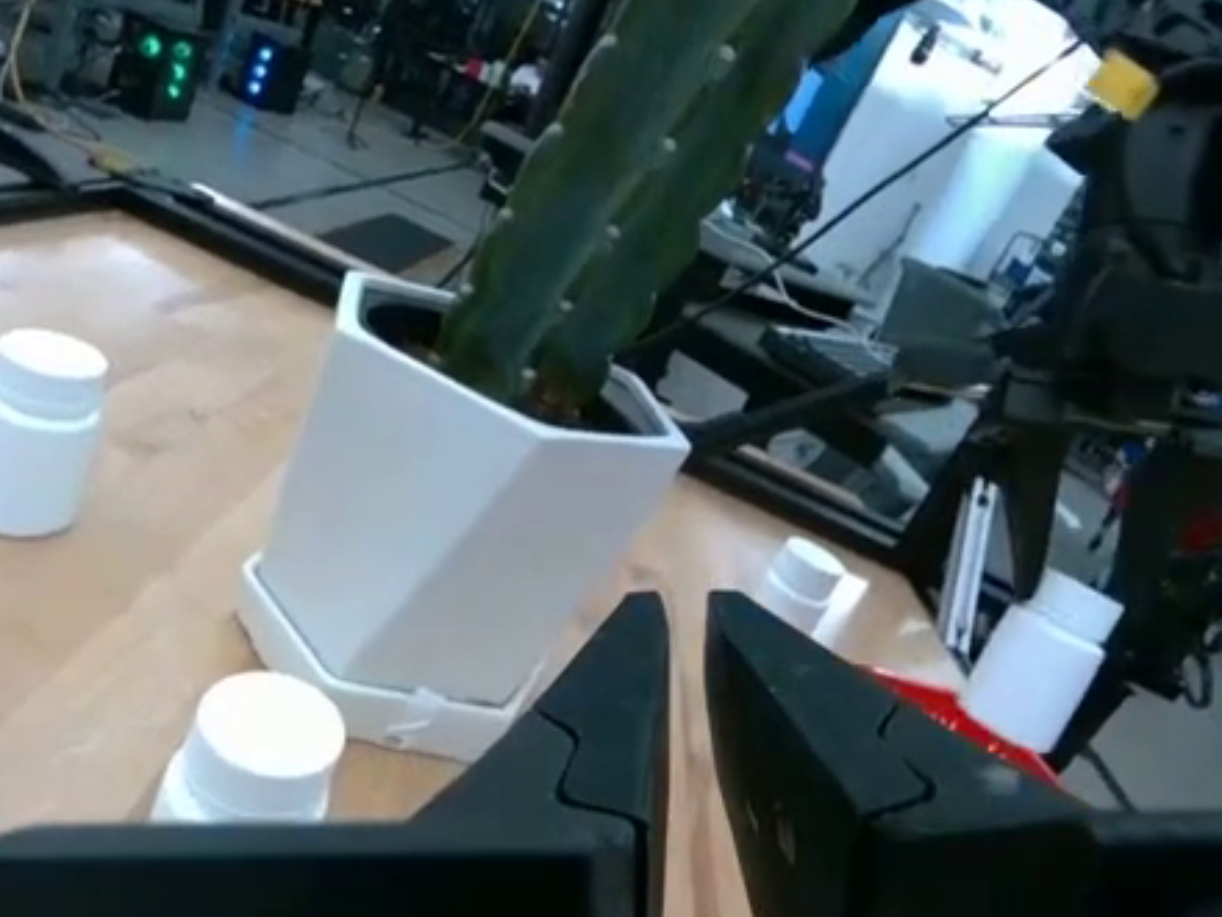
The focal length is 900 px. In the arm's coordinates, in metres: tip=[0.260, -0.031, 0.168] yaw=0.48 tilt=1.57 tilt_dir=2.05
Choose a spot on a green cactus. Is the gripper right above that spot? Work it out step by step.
Green cactus: pixel (656, 145)
Where the gripper would land: below the image
Error right in the image ≈ -0.016 m
Error up in the image ≈ 0.205 m
Image right, in the arm's axes = (cos(yaw), sin(yaw)) = (cos(0.48), sin(0.48)) = (0.887, 0.462)
Image up, in the arm's axes = (-sin(yaw), cos(yaw)) = (-0.462, 0.887)
Move = error right × image right + error up × image up = -0.016 × (0.887, 0.462) + 0.205 × (-0.462, 0.887) = (-0.109, 0.174) m
Target = tip + move = (0.260, -0.031) + (-0.109, 0.174) = (0.151, 0.143) m
Distance to move = √((-0.109)² + 0.174²) = 0.205 m
Lined up (within 0.02 m)? 0.205 ≥ 0.02, so no
